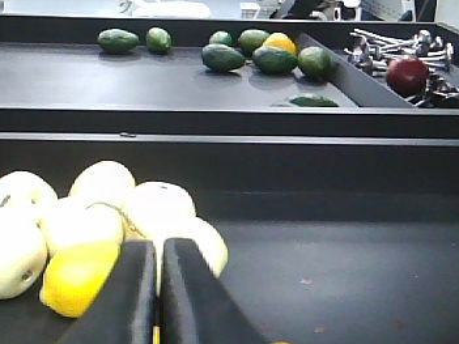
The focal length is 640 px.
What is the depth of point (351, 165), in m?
0.836
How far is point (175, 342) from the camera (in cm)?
9.0
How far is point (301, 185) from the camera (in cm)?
84.5
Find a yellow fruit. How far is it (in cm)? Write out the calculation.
Pixel: (76, 272)
Edge pixels: (55, 310), (93, 242)
Span in pixels = sqrt((93 - 55)^2 + (310 - 242)^2) = 78 px
Physical span: about 6.6 cm
Distance from the camera = focal length * physical span / span in pixels = 640 * 6.6 / 78 = 54.2 cm
